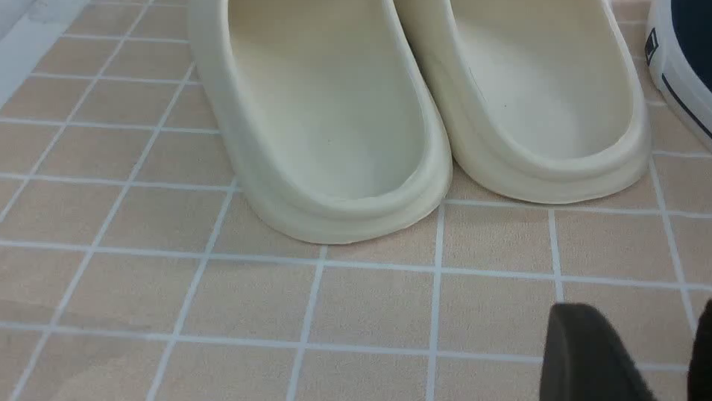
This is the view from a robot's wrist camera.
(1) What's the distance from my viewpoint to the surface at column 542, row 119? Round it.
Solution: 12 inches
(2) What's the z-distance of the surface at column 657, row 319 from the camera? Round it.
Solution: 10 inches
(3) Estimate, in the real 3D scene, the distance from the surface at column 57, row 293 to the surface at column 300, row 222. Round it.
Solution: 4 inches
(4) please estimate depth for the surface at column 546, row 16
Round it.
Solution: 14 inches
